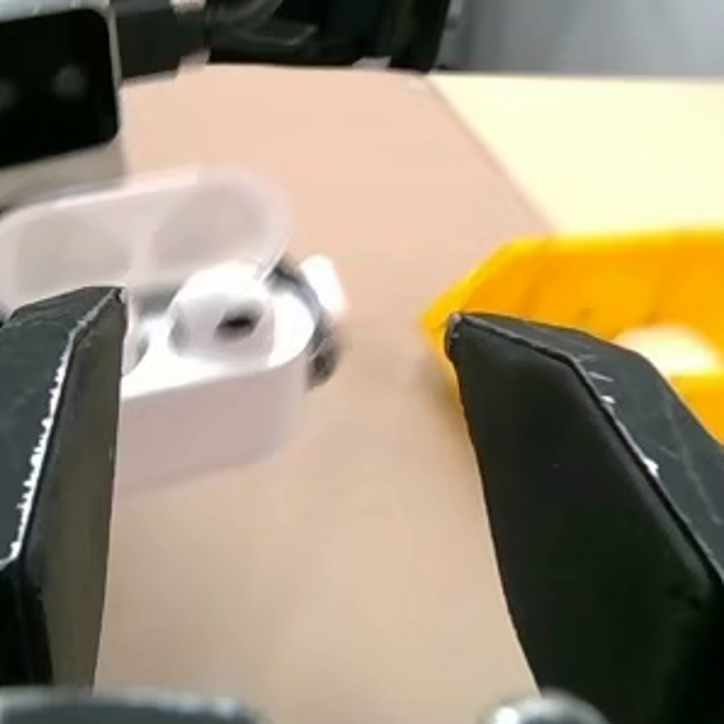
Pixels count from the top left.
**Would the earbud at 222,307 make it through a 30mm-wide passage? (yes/no)**
yes

**Please report the distance between the lens and the earbud at 222,307.**
roughly 150mm

